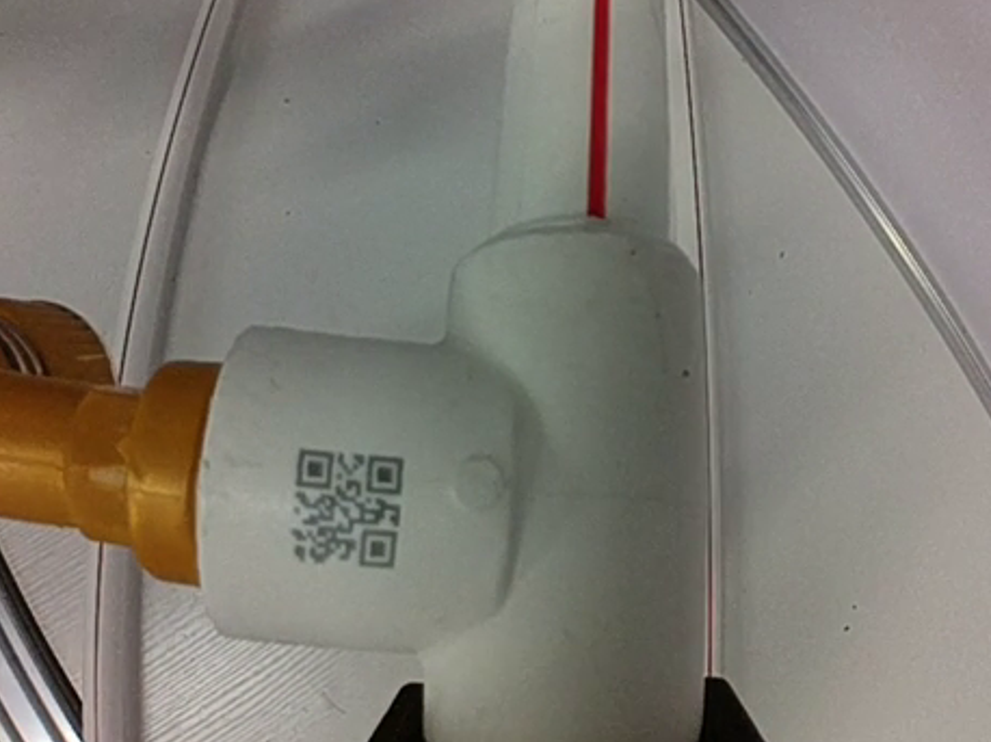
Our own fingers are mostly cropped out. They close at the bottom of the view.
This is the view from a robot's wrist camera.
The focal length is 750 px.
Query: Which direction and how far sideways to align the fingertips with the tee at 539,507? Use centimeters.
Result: left by 0.5
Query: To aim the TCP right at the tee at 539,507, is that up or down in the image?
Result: up
